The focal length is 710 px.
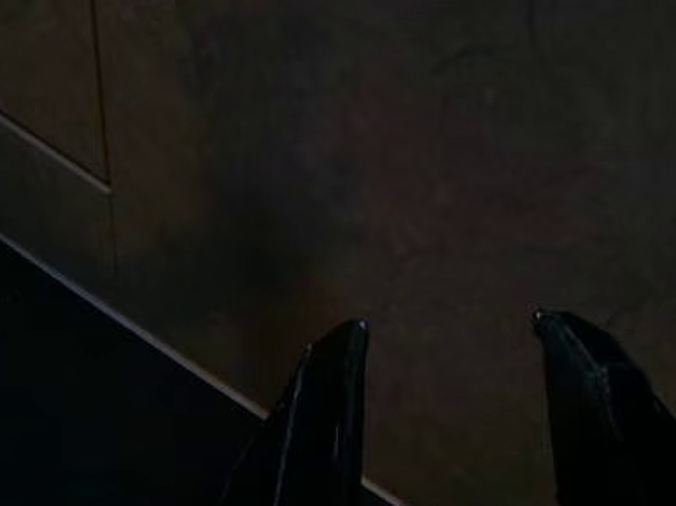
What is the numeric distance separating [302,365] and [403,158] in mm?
135

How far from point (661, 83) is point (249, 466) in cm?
12.7

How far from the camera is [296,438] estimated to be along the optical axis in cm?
7.9

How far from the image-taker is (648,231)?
183 mm

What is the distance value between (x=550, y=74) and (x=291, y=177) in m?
0.118

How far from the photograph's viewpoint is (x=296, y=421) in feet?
0.268

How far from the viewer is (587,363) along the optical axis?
88 mm

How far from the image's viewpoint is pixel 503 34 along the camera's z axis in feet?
0.552

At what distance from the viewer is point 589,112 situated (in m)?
0.169

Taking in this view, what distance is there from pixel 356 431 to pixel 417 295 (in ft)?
0.611

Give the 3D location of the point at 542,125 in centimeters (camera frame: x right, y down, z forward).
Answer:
(5.3, -3.3, 18.0)

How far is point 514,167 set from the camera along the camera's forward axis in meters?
0.195

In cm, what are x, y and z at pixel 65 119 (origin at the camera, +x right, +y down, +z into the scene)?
(-12.3, -6.1, 33.4)

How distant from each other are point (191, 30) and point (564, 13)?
0.432 feet

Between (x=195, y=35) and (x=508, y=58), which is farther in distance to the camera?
(x=195, y=35)

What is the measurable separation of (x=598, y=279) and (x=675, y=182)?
0.046 metres

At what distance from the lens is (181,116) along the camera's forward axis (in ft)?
0.910

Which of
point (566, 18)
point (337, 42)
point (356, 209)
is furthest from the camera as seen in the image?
point (356, 209)

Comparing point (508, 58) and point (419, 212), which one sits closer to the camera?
point (508, 58)

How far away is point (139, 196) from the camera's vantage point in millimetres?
344

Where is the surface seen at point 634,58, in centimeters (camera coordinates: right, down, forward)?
(6.6, -4.3, 15.2)

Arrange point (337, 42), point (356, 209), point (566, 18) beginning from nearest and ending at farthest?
point (566, 18)
point (337, 42)
point (356, 209)

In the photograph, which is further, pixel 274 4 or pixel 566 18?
pixel 274 4
